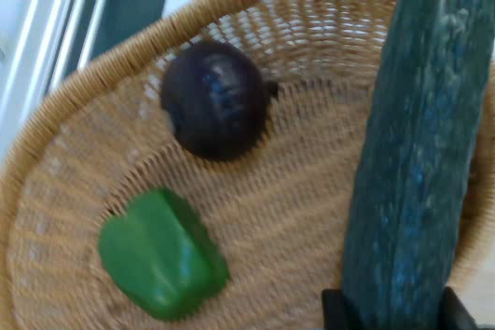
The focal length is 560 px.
checking depth order, the basket at (61, 233) or the green bell pepper at (162, 252) nearer the camera?
1) the green bell pepper 2) the basket
1)

which one is more distant the dark purple round vegetable at (214, 97) or the cucumber at (415, 185)
1) the cucumber 2) the dark purple round vegetable
2)

In the real world, how wide is the dark purple round vegetable at (214, 97)?
1) 7.4cm 2) 11.1cm
1)

Grasp planning: width of the green bell pepper at (162, 252)?
1) 4.2cm 2) 2.5cm 3) 1.5cm 4) 7.2cm
4)

How far is the dark purple round vegetable at (214, 97) from the cucumber at (415, 185)?
1) 12.6cm 2) 22.4cm 3) 7.1cm 4) 40.0cm
2)

